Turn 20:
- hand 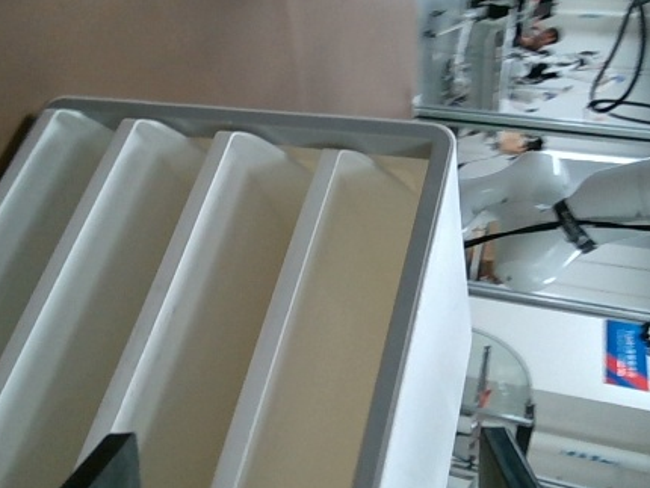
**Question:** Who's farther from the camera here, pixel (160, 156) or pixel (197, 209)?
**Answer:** Pixel (160, 156).

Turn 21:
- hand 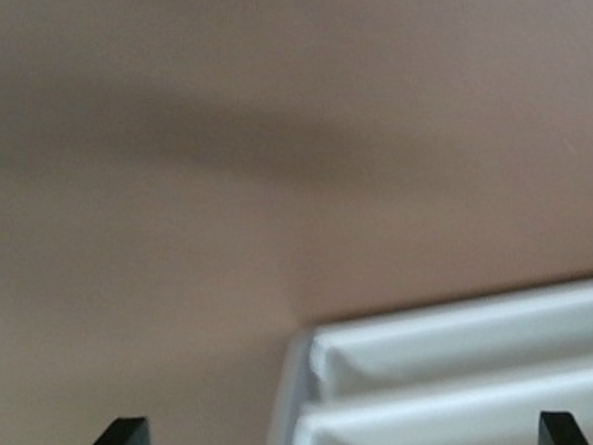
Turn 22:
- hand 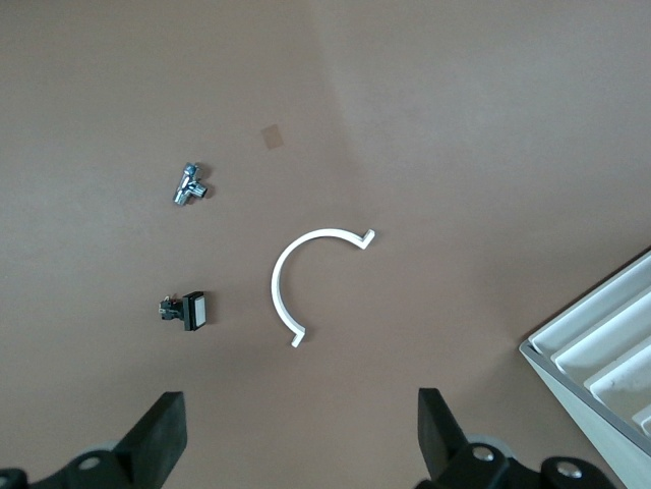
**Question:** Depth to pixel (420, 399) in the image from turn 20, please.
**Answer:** 32.0 centimeters.

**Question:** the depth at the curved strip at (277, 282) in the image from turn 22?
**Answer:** 56.2 centimeters.

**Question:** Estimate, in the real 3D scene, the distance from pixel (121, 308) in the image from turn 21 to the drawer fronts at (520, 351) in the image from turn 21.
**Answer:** 24.9 centimeters.

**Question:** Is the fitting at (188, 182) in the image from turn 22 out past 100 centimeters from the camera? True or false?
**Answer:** False.

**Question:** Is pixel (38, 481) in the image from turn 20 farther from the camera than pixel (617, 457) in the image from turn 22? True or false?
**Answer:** False.

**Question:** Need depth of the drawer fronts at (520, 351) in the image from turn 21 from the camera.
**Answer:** 38.4 centimeters.

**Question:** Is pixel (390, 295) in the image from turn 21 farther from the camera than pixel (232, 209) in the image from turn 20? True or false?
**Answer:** True.

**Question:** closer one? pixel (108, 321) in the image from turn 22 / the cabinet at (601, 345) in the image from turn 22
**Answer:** The cabinet at (601, 345) in the image from turn 22.

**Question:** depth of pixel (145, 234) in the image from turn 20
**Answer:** 37.1 centimeters.

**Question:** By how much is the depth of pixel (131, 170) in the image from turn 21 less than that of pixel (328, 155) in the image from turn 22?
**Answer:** 16.2 centimeters.

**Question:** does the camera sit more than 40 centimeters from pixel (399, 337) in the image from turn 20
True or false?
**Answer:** False.

